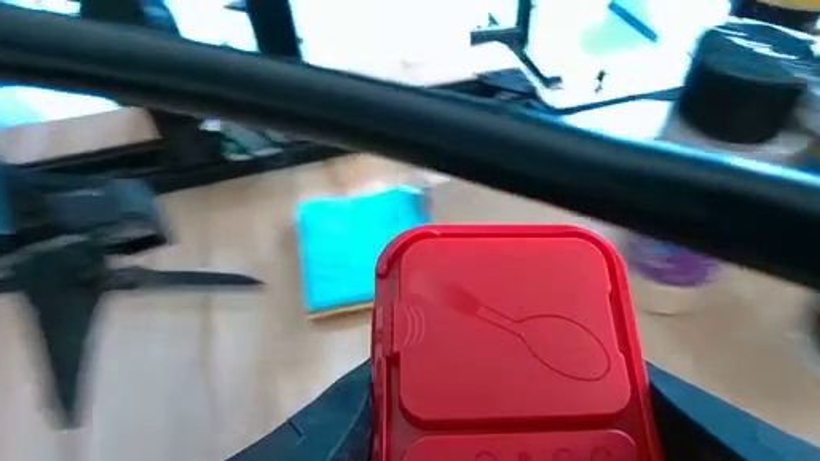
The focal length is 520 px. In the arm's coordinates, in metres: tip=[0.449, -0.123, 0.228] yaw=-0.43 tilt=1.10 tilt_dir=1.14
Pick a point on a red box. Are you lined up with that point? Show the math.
Red box: at (508, 383)
Spot straight below the gripper: (507, 377)
Offset right in the picture ≈ -0.002 m
Offset up in the picture ≈ -0.014 m
Picture right, in the arm's axes = (cos(yaw), sin(yaw)) = (cos(-0.43), sin(-0.43)) = (0.909, -0.417)
Picture up, in the arm's axes = (-sin(yaw), cos(yaw)) = (0.417, 0.909)
Move = offset right × picture right + offset up × picture up = -0.002 × (0.909, -0.417) + (-0.014) × (0.417, 0.909) = (-0.008, -0.012) m
Goal = tip + move = (0.449, -0.123) + (-0.008, -0.012) = (0.441, -0.135) m
Length of the move = √((-0.008)² + (-0.012)²) = 0.014 m
Lined up (within 0.02 m)? 0.014 < 0.02, so yes
